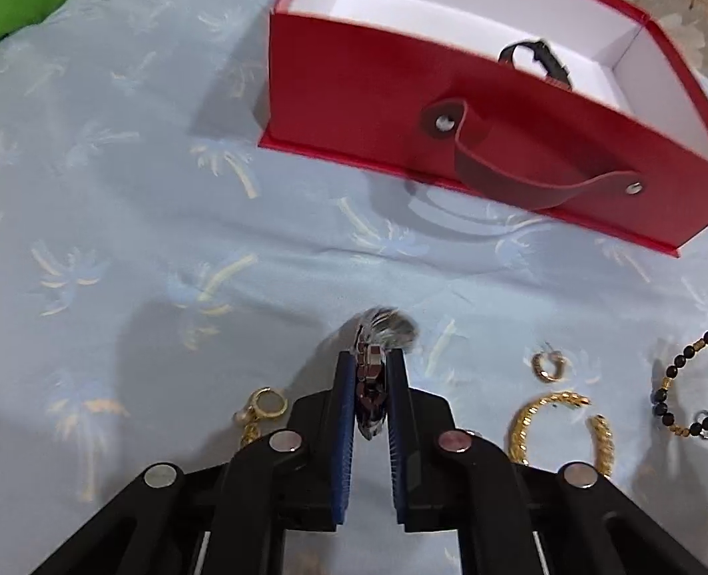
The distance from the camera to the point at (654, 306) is twenty-three centimetres.
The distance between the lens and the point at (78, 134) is twenty-one centimetres.
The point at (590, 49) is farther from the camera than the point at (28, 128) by thirteen centimetres.
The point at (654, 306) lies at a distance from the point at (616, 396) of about eight centimetres.
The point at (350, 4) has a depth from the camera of thirty-one centimetres.
